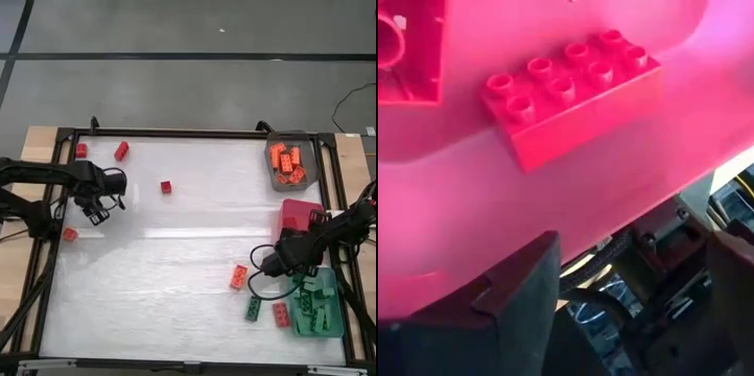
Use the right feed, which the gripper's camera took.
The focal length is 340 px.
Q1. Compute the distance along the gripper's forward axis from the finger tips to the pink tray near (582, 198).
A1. 0.024m

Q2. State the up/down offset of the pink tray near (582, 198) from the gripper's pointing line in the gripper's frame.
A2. 0.006m up

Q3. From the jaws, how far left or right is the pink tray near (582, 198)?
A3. 0.018m to the left

